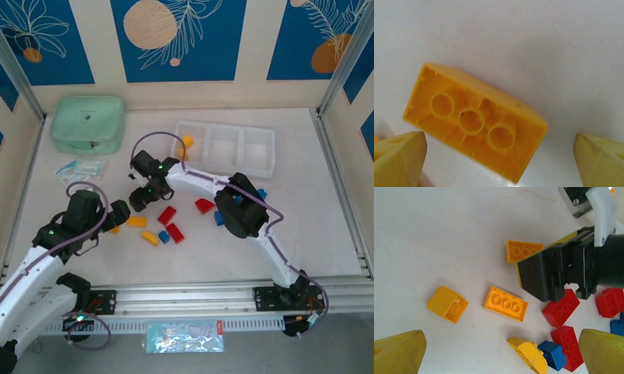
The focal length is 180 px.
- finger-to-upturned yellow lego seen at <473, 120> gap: 2cm
